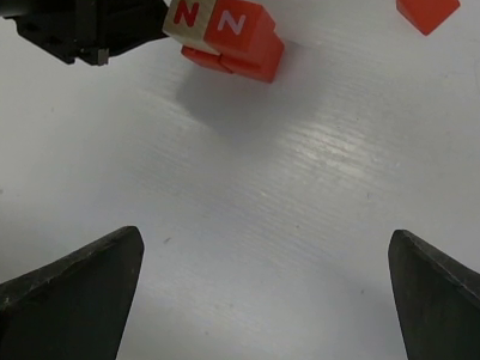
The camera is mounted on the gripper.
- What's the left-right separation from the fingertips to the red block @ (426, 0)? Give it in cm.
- 9.5cm to the right
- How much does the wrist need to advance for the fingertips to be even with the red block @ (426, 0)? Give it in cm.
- Around 19.3cm
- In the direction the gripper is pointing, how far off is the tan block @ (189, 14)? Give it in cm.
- Around 17.8cm
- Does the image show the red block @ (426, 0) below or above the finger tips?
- Above
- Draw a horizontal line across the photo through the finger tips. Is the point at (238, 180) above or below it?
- Above
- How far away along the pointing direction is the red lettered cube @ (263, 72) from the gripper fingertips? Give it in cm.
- Around 17.3cm
